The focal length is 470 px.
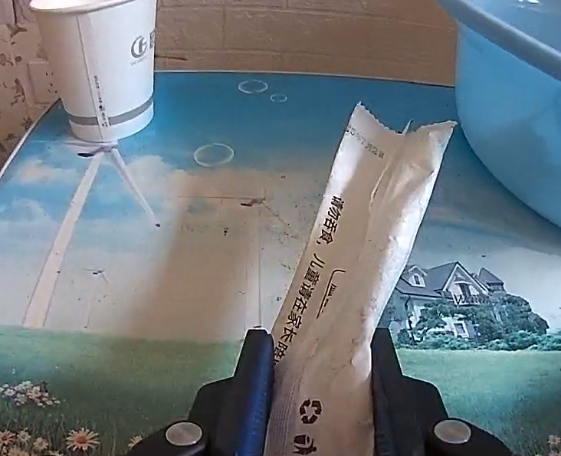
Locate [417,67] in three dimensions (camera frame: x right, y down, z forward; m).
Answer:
(0.221, -0.265, 0.719)

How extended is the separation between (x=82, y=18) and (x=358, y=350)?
0.192m

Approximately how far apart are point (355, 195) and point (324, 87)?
0.195m

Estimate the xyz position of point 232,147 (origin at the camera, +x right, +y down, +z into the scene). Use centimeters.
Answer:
(-2.6, -4.3, 25.1)

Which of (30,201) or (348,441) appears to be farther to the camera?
(30,201)

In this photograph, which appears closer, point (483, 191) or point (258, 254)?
point (258, 254)

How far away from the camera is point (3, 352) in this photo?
153mm

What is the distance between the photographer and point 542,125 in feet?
0.579

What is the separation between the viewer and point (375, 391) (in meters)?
0.092

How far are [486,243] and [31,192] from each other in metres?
0.227

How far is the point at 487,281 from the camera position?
18.9cm

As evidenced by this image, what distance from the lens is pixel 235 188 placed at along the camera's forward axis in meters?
0.226

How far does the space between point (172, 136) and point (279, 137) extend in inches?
2.37

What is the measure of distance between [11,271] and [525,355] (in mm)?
215

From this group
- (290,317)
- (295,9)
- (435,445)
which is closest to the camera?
(435,445)

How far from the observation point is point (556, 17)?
0.286 metres

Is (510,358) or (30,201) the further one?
(30,201)

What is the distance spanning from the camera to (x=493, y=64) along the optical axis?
0.189 metres

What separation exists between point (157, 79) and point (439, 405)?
0.286 metres

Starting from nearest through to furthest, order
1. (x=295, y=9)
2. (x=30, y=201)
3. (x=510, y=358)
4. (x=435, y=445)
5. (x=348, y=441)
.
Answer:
(x=435, y=445)
(x=348, y=441)
(x=510, y=358)
(x=30, y=201)
(x=295, y=9)

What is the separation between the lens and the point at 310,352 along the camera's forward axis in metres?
0.108

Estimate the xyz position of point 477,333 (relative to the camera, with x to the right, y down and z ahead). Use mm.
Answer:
(76, 42, 169)

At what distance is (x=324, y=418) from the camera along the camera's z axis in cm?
9.8
